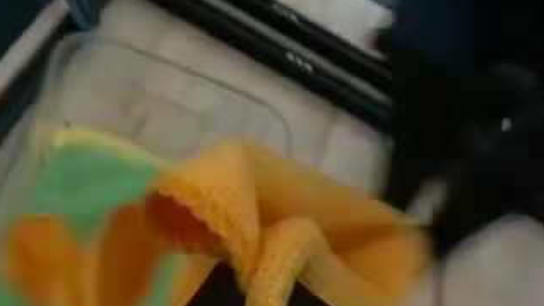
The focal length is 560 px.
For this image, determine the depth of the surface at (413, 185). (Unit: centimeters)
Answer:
Approximately 15.9 centimeters
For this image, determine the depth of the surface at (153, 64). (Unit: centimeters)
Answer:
Approximately 50.5 centimeters
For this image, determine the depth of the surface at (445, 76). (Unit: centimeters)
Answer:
Approximately 15.0 centimeters
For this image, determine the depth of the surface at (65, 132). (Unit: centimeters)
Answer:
Approximately 41.1 centimeters
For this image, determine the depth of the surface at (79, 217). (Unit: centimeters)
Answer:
Approximately 34.9 centimeters
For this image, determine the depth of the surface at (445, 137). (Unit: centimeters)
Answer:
Approximately 15.4 centimeters
